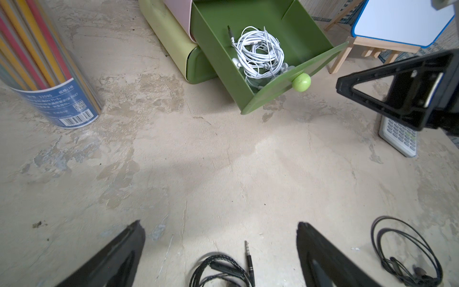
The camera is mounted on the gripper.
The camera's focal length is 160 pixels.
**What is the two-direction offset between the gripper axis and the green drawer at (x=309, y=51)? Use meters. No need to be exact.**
0.15 m to the right; 0.09 m up

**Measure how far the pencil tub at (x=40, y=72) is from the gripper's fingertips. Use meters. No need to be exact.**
roughly 0.21 m

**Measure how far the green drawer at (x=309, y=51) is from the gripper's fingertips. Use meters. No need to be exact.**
roughly 0.31 m

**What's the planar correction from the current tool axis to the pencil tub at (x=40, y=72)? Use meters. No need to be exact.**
0.17 m to the left; 0.07 m up

